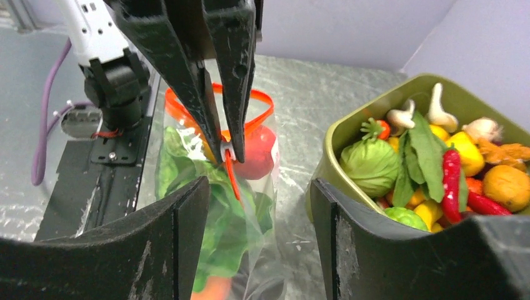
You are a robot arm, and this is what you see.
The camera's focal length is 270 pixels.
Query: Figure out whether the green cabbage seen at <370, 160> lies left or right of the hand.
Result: Right
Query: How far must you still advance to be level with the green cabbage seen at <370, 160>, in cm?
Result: 17.9 cm
